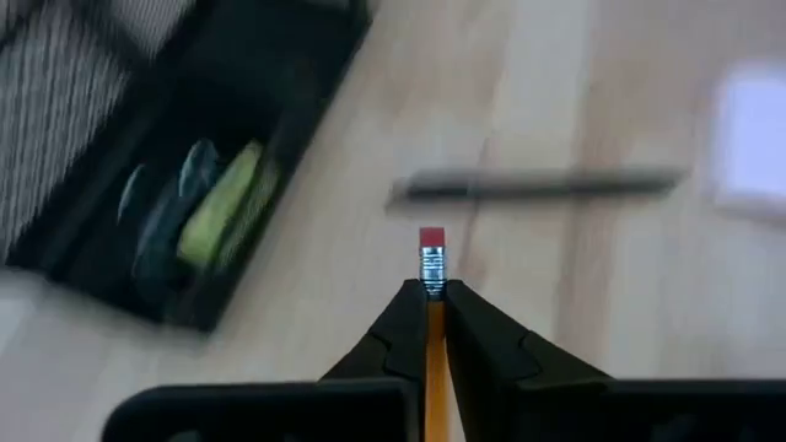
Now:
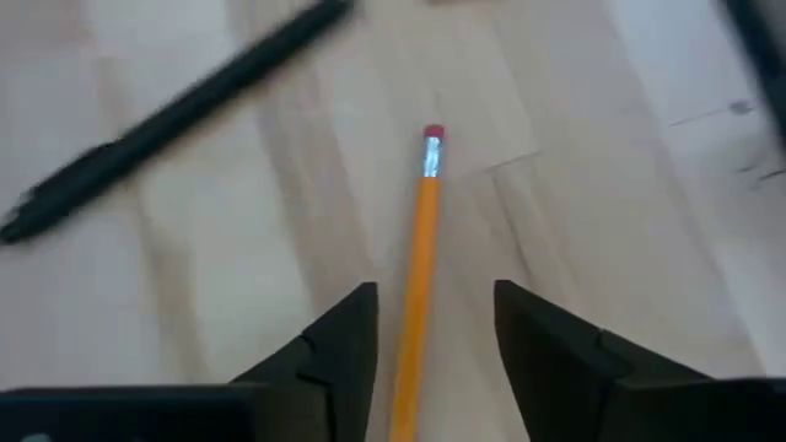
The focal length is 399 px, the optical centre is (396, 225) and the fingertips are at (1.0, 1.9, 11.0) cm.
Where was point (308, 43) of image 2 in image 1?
[625, 193]
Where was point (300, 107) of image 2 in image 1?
[600, 227]
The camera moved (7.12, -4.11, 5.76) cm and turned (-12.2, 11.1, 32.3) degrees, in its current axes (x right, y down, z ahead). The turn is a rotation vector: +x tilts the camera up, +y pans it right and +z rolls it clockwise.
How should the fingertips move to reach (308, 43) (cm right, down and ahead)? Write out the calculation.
Match in image 1: (625, 193)
Lens distortion: small
Without the rotation = (625, 193) rotated by (12.2, -11.1, -32.3) degrees = (473, 17)
Parallax in x = 473 - 308 = 165 px
Pixels from centre = 473 - 396 = 77 px
Depth = (focal length * move right - pixels from centre * move ahead) / parallax = (399 * 7.12 - 77 * 5.76) / 165 = (2840.88 - 443.52) / 165 = 2397.36 / 165 = 14.5 cm
Right of the camera = (x - centre x) * depth / focal length = (308 - 396) * 14.5 / 399 = -3.2 cm
Down from the camera = (y - centre y) * depth / focal length = (43 - 225) * 14.5 / 399 = -6.6 cm
Offset = (right, down, depth) - fingertips = (-3.2, -6.6, 14.5) - (1.0, 1.9, 11.0) = (-4.2, -8.5, 3.5) cm
Would the fingertips close on that exact spot? no
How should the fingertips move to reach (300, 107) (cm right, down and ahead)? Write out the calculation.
Match in image 1: (600, 227)
Lens distortion: small
Without the rotation = (600, 227) rotated by (12.2, -11.1, -32.3) degrees = (469, 61)
Parallax in x = 469 - 300 = 169 px
Pixels from centre = 469 - 396 = 73 px
Depth = (focal length * move right - pixels from centre * move ahead) / parallax = (399 * 7.12 - 73 * 5.76) / 169 = (2840.88 - 420.48) / 169 = 2420.4 / 169 = 14.3 cm
Right of the camera = (x - centre x) * depth / focal length = (300 - 396) * 14.3 / 399 = -3.4 cm
Down from the camera = (y - centre y) * depth / focal length = (107 - 225) * 14.3 / 399 = -4.2 cm
Offset = (right, down, depth) - fingertips = (-3.4, -4.2, 14.3) - (1.0, 1.9, 11.0) = (-4.4, -6.1, 3.3) cm
Would the fingertips close on that exact spot? no
